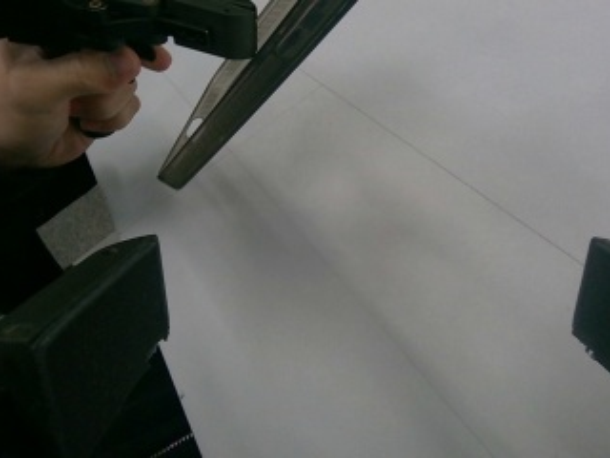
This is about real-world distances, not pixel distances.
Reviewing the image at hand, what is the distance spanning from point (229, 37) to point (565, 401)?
21.5 centimetres

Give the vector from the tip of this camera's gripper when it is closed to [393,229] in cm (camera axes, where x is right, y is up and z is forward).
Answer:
(3.6, 0.6, 12.7)

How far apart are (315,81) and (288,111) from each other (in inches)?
1.48

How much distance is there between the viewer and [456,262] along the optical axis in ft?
0.700

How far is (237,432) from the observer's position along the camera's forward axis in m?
0.210

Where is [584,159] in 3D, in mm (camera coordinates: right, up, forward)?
(154, 39, 218)

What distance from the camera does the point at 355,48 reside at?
352 mm

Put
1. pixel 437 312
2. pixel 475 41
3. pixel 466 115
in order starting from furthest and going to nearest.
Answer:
pixel 475 41 > pixel 466 115 > pixel 437 312

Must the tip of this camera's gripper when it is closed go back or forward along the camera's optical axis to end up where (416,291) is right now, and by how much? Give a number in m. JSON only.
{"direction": "forward", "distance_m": 0.101}

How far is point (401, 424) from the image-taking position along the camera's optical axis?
0.597 feet

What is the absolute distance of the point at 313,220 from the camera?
0.265m

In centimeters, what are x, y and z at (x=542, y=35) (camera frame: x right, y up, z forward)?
(16.8, 13.7, 28.1)

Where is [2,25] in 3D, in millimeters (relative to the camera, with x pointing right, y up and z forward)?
(-134, 90, 192)

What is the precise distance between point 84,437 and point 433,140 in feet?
0.819

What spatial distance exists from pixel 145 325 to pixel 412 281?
16.1cm

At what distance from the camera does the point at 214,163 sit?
0.336 metres

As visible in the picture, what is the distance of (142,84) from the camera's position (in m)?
0.450

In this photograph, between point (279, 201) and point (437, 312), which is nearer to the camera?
point (437, 312)

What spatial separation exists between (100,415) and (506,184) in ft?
0.735

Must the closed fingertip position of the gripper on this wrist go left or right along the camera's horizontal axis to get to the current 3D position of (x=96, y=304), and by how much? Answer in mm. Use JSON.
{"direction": "left", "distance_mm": 49}

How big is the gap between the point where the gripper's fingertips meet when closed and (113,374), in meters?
0.065

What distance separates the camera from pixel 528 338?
0.592 feet

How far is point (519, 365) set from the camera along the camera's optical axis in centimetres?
17.6

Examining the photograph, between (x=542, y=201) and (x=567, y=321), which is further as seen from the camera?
(x=542, y=201)

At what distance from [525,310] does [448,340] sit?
3.8 centimetres

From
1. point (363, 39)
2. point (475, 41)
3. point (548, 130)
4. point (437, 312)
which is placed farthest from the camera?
point (363, 39)

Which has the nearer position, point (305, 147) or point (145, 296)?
point (145, 296)
